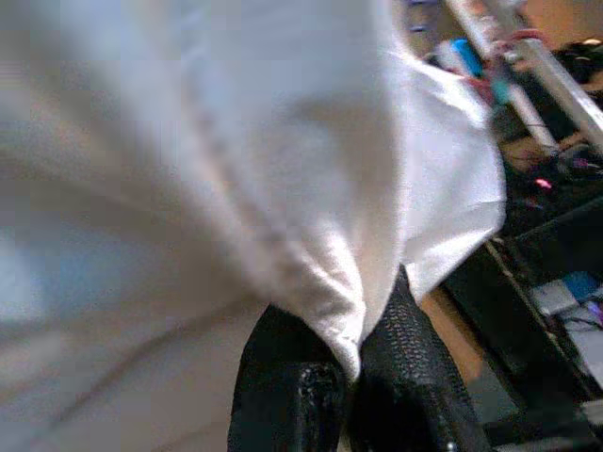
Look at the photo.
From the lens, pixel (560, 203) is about 93.9 cm away.
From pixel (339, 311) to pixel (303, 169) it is 2.4 cm.
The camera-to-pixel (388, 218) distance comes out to 6.4 cm.
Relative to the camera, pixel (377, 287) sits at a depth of 6.4 cm.
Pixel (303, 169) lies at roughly 6.3 cm from the camera.
